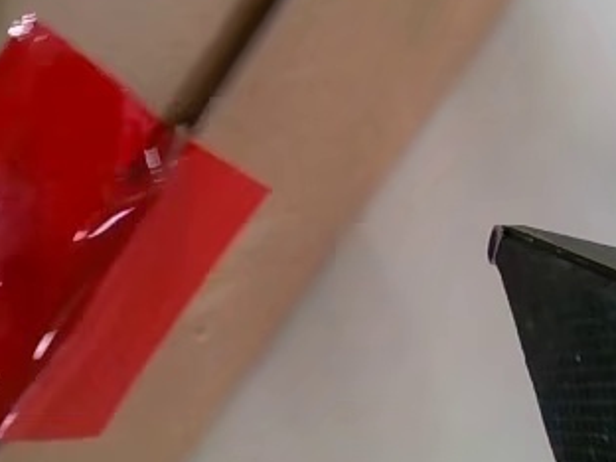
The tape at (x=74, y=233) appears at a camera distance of 0.097 m.
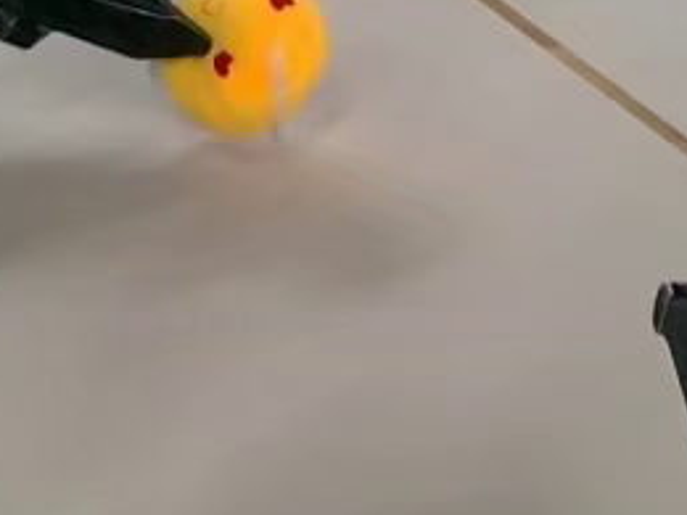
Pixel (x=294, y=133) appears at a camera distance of 0.472 m.
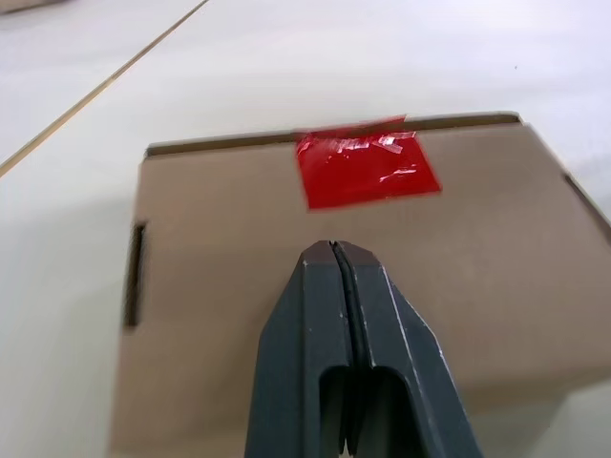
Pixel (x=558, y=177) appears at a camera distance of 0.121 m.
